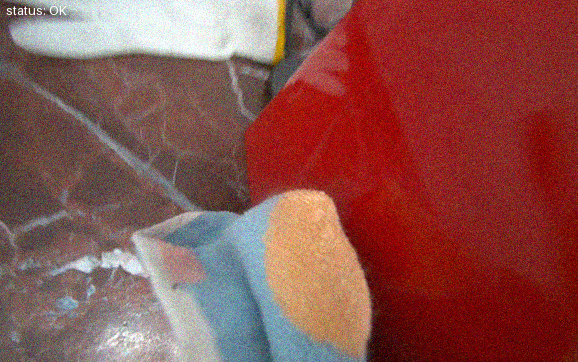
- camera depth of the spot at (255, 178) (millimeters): 166
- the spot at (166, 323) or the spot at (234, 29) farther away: spot at (234, 29)
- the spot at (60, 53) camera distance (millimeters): 138
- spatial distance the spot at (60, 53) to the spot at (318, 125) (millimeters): 184
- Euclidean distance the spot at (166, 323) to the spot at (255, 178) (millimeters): 121
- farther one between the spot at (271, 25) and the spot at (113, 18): spot at (271, 25)
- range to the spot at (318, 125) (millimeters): 96
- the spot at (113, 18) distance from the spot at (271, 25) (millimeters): 125
